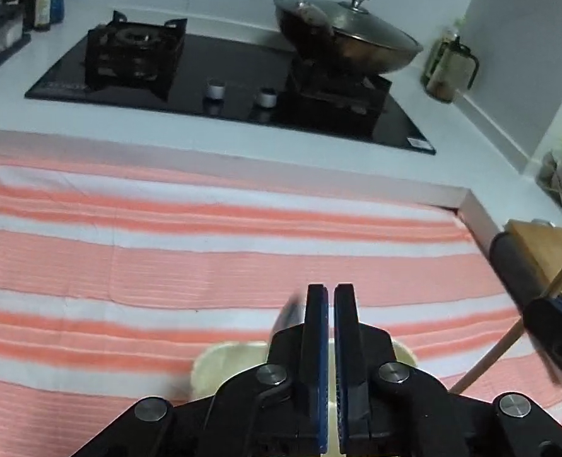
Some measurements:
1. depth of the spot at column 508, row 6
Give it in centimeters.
76.8 cm
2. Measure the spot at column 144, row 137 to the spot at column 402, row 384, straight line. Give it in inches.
20.1 in
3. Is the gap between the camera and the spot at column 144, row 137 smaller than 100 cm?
yes
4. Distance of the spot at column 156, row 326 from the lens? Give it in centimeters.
37.4 cm
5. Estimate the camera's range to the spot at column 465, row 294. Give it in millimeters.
503 mm
